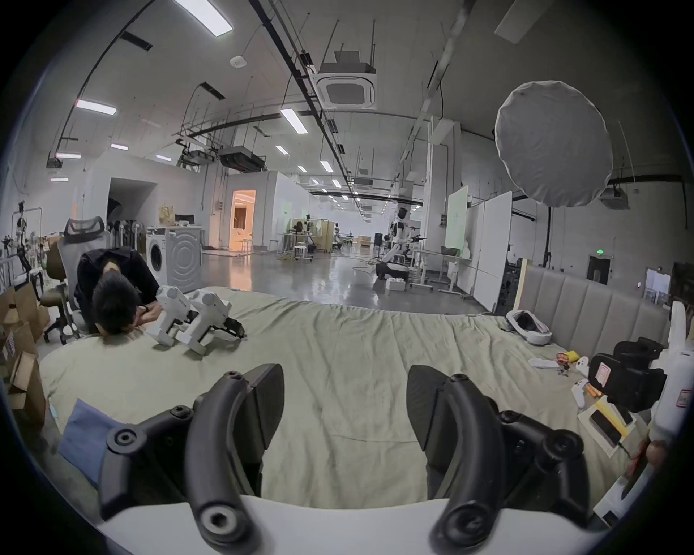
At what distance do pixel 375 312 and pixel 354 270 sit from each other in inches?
159.12

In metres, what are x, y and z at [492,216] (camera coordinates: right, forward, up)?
(2.297, 2.611, 0.986)

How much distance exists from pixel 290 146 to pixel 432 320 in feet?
25.101

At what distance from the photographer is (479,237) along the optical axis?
10.297ft

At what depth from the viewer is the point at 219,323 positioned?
56.9 centimetres

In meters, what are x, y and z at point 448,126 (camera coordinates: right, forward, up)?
(2.077, 3.104, 3.125)

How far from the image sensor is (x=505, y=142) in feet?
2.591

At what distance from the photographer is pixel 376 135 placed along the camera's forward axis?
5.793 m

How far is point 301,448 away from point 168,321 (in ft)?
1.863

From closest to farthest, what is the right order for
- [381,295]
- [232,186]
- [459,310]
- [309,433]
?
[309,433] < [459,310] < [381,295] < [232,186]

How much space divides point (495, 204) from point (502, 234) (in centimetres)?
59.5

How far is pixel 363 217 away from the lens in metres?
7.024

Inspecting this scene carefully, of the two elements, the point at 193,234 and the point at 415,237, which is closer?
the point at 193,234

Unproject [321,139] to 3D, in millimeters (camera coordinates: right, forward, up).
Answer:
(-827, 5782, 4637)

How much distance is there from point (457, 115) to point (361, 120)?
116.24 inches

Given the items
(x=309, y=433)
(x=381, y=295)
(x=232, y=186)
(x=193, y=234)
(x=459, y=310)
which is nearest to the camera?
(x=309, y=433)

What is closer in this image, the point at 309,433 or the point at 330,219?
the point at 309,433

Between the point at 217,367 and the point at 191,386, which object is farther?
the point at 217,367

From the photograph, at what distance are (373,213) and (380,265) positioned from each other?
3383 millimetres

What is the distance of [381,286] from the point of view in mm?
3768

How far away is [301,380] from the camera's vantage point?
0.463 metres

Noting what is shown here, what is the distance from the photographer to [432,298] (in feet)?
10.659

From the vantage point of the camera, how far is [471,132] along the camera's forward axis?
4694mm
